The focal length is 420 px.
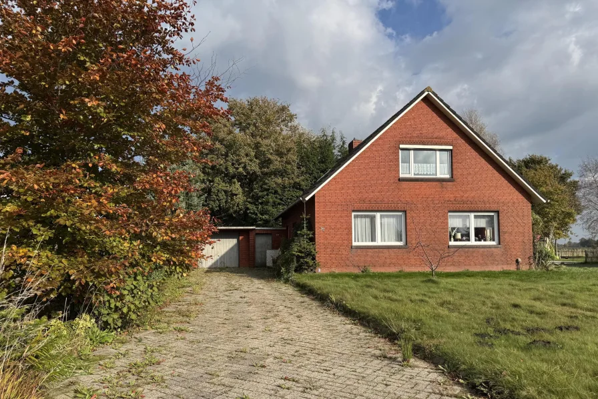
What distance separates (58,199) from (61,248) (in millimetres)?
1154

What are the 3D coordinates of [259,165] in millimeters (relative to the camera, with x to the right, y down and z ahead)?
(-3167, -2788, 34062)

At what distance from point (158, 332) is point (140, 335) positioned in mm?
321

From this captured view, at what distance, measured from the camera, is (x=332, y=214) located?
635 inches

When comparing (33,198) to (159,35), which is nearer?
(33,198)

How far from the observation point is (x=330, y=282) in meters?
12.8

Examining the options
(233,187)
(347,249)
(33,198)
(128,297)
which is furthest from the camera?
(233,187)

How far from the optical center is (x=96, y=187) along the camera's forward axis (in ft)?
20.5

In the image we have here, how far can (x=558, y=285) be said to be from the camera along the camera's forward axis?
37.8ft

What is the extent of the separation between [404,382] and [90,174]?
5302mm

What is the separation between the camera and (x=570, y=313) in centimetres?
784

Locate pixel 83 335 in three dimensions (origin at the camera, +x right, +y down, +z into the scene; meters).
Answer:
(-3.02, 1.90, 5.89)

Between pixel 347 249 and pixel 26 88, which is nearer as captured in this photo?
pixel 26 88

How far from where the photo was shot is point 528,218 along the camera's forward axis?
17.2m

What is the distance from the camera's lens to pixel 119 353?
6.02 metres

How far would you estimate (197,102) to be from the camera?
6848 mm

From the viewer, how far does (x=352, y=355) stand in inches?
234

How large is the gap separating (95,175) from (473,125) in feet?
125

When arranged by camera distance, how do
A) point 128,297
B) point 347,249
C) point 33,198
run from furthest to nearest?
point 347,249 → point 128,297 → point 33,198

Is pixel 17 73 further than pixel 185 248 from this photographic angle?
No

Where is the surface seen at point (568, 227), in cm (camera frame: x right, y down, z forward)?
(2371, 244, 3697)

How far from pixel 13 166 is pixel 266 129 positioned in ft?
97.5

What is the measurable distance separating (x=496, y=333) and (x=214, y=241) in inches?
193
